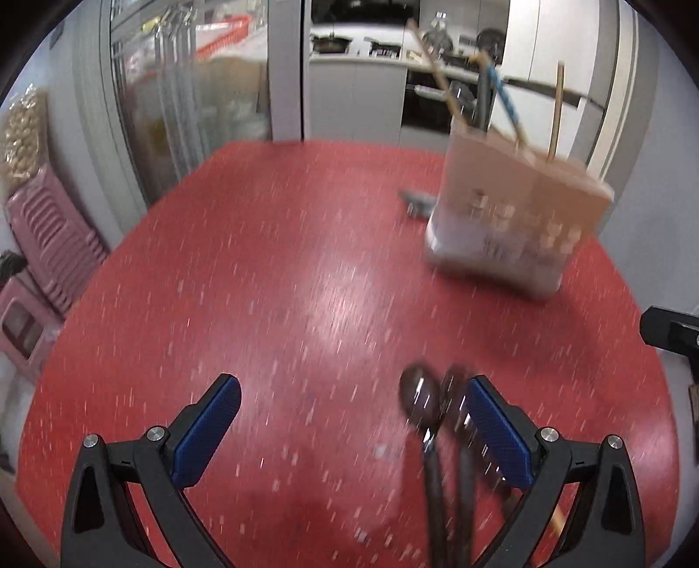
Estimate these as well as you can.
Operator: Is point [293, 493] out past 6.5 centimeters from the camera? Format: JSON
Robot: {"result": true}
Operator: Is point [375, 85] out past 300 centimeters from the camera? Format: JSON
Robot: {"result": false}
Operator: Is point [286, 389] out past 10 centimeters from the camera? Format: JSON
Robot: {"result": true}
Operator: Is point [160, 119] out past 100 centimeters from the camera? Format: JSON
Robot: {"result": false}
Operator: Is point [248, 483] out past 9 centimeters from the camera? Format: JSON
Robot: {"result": true}
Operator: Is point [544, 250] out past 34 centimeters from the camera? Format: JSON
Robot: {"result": false}
